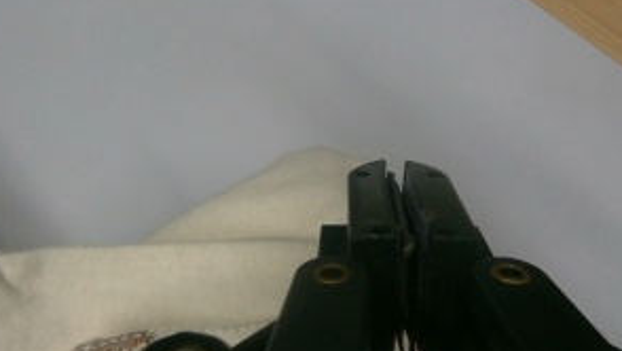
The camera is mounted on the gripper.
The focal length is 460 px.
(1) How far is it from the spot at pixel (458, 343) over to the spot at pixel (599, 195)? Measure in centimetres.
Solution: About 15.8 cm.
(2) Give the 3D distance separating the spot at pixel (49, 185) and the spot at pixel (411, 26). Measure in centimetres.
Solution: About 19.1 cm.
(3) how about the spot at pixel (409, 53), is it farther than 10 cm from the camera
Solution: Yes.
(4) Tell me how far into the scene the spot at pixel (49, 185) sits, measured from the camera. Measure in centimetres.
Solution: About 21.4 cm.
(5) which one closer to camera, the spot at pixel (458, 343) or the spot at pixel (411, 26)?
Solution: The spot at pixel (458, 343).
